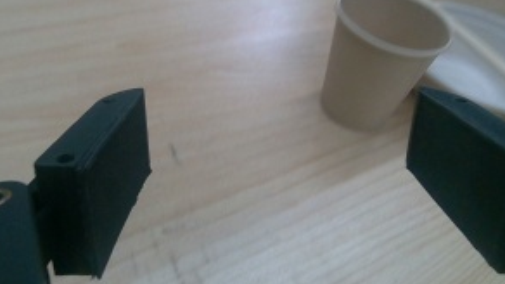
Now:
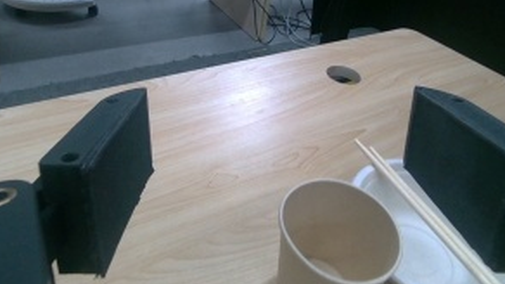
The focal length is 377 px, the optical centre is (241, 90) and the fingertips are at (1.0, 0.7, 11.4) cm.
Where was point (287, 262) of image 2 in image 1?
[341, 45]
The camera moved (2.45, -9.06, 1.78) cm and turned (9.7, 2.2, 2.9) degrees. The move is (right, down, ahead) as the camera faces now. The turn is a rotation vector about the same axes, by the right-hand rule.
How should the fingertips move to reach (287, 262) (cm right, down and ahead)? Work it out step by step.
In image 1: (341, 45)
Lens distortion: small
Corrected for the turn = (341, 45) rotated by (-9.7, -2.2, -2.9) degrees = (324, 105)
Parallax in y = 105 - 262 = -157 px
Pixels from centre = 105 - 90 = 15 px
Depth = (focal length × move down - pixels from centre × move ahead) / parallax = (377 × (-9.06) - 15 × 1.78) / (-157) = (-3415.62 - 26.7) / (-157) = -3442.32 / (-157) = 21.9 cm
Right of the camera = (x - centre x) × depth / focal length = (287 - 241) × 21.9 / 377 = 2.7 cm
Down from the camera = (y - centre y) × depth / focal length = (262 - 90) × 21.9 / 377 = 10.0 cm
Offset = (right, down, depth) - fingertips = (2.7, 10.0, 21.9) - (1.0, 0.7, 11.4) = (1.7, 9.3, 10.5) cm
Between the fingers? no
